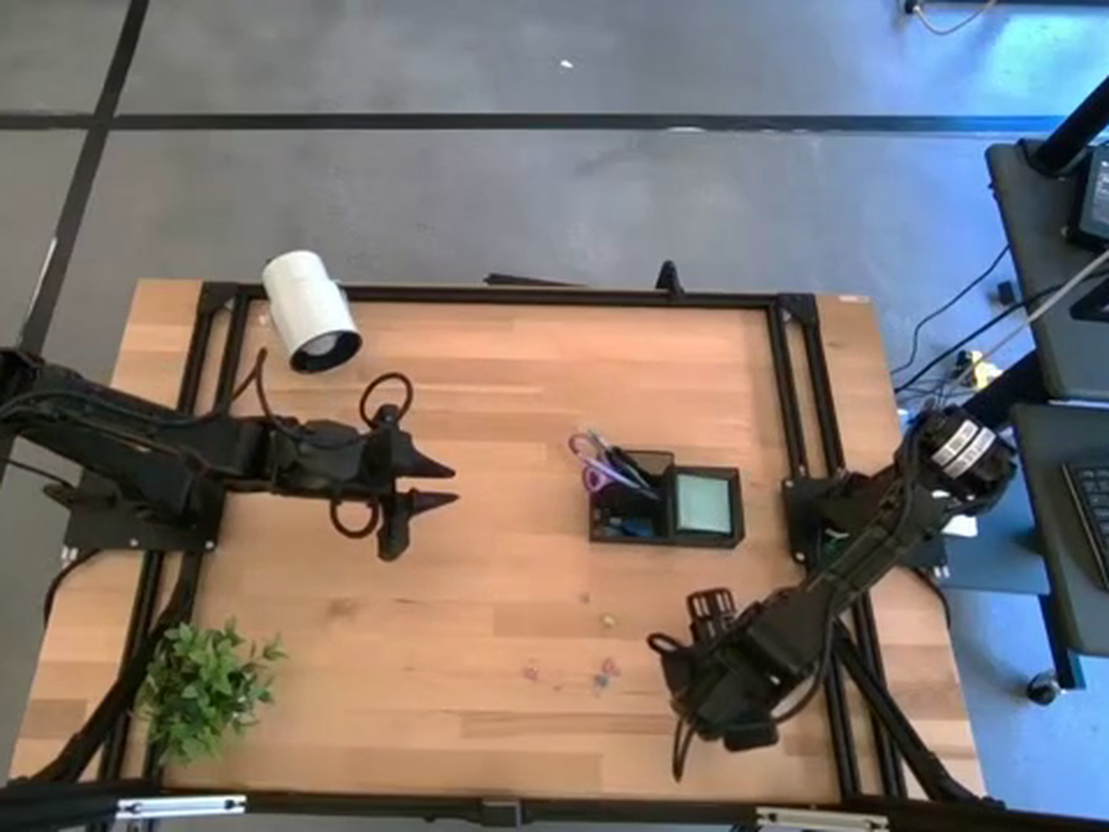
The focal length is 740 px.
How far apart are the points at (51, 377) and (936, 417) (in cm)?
82.6
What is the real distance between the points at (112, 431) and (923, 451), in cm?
77.3
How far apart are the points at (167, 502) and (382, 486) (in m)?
0.30
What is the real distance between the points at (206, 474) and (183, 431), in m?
0.05
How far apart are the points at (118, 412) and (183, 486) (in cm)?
23.3
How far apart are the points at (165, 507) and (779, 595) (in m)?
0.72
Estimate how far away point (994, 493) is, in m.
0.65
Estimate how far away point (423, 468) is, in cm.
88.3
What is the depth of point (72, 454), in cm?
80.4
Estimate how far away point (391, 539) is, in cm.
78.8
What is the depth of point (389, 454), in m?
0.78
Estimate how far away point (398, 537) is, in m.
0.79
